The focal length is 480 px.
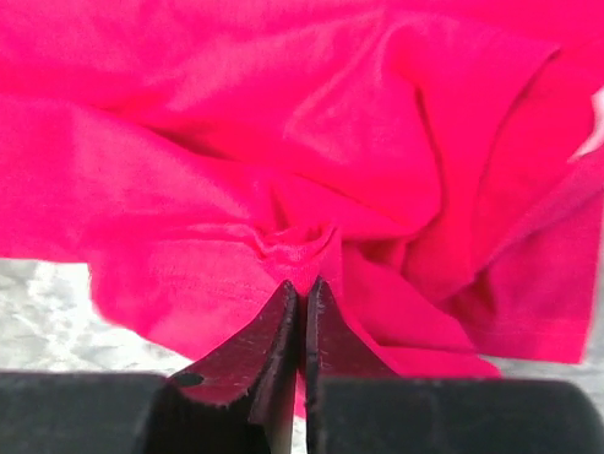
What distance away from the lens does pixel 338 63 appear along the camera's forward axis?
0.657 ft

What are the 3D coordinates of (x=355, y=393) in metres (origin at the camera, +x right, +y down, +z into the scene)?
(0.004, 0.011, 0.033)

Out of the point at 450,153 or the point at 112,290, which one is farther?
the point at 112,290

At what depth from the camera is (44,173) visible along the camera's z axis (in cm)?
22.2

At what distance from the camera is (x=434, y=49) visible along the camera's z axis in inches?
7.52

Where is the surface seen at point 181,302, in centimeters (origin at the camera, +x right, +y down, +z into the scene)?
(-5.2, 3.2, 20.9)

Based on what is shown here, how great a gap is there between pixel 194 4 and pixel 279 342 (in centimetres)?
17.0

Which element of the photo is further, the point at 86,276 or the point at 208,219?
the point at 86,276

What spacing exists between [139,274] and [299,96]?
0.105 m

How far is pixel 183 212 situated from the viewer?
210 millimetres

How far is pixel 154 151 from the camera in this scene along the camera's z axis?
8.10 inches

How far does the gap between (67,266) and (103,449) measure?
9.34 inches

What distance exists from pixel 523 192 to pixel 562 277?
4.6 centimetres

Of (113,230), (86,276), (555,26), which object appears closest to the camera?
(555,26)

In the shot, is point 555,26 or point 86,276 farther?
point 86,276

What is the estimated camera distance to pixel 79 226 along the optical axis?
0.735 feet

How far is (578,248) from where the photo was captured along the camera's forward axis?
0.208 meters

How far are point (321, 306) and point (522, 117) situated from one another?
0.137 meters

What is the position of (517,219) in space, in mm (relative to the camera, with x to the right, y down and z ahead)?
(91, -3, 199)

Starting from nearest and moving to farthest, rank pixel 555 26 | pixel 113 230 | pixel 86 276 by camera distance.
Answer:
pixel 555 26 → pixel 113 230 → pixel 86 276

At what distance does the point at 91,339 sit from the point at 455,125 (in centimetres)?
20.4

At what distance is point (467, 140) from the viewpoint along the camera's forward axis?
0.198 metres

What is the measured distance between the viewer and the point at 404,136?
196 mm
